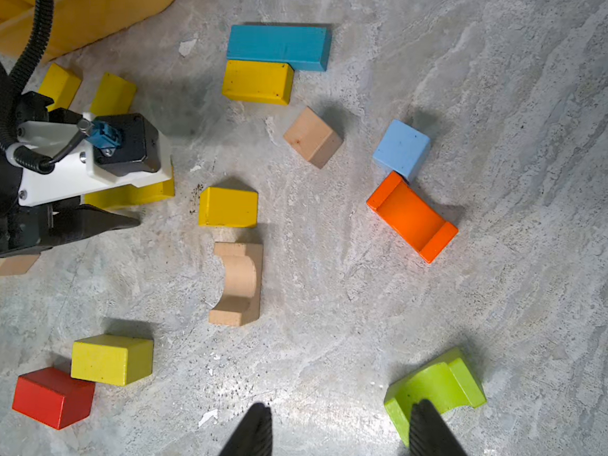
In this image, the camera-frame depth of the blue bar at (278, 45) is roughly 299 millimetres.
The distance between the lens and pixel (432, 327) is 258 millimetres.
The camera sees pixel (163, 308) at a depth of 330 millimetres.
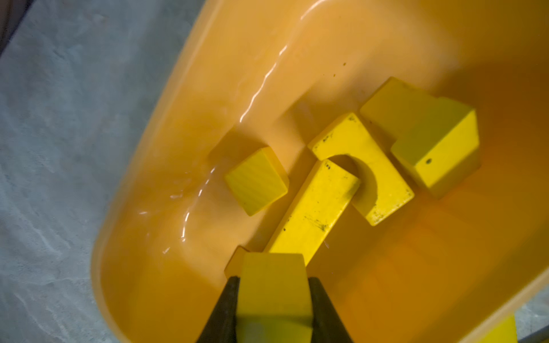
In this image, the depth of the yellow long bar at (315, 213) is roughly 127 millimetres.
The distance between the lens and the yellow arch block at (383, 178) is 112 millimetres.
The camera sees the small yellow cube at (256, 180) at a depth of 118 millimetres.
